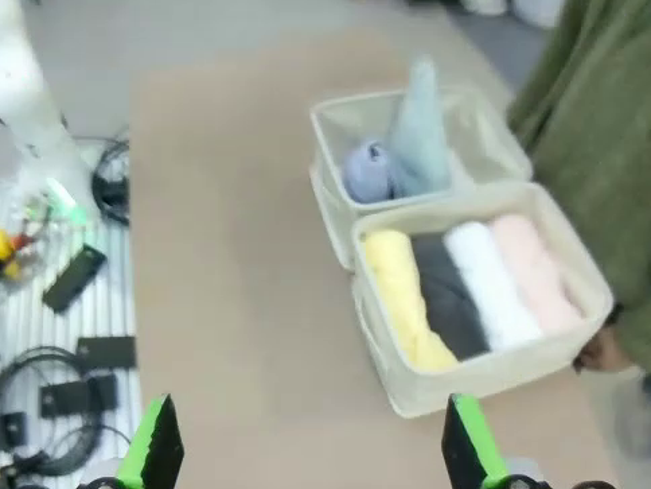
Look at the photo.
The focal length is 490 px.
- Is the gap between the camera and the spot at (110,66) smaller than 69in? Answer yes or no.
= no
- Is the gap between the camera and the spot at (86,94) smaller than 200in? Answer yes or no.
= yes
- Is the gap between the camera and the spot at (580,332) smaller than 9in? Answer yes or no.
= no
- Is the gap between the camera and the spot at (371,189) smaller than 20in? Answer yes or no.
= no
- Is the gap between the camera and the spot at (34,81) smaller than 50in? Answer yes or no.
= yes
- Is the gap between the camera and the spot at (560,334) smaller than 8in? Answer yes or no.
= no
